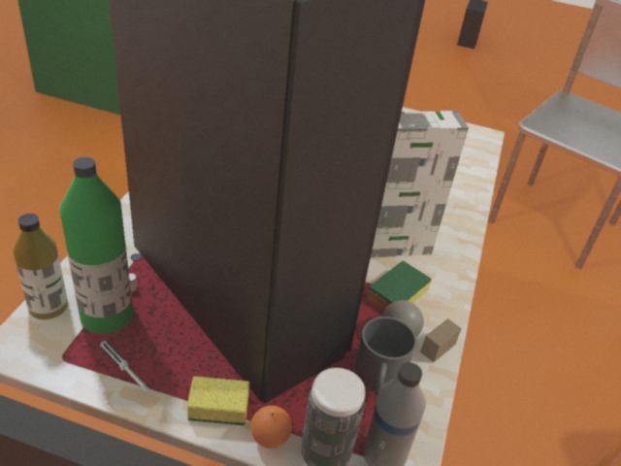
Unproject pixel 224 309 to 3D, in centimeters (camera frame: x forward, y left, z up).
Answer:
(99.9, 13.1, -11.6)

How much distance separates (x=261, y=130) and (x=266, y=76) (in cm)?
6.8

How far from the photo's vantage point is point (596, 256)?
2.595 metres

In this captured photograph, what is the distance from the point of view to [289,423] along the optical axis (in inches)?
36.94

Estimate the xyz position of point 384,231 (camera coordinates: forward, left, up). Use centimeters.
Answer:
(125.3, -14.2, 0.3)

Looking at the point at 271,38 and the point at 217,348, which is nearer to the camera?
the point at 271,38

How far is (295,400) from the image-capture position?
1020mm

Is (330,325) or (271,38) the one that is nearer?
(271,38)

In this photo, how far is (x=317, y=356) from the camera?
40.59 inches

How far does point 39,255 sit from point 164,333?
23.5 centimetres

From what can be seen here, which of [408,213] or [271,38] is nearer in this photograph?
[271,38]

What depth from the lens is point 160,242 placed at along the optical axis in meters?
1.124

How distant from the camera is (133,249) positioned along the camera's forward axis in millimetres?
1245

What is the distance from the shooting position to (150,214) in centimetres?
111.4

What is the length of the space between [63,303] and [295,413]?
434mm

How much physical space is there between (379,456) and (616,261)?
6.608 ft

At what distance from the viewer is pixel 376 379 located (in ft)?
3.385
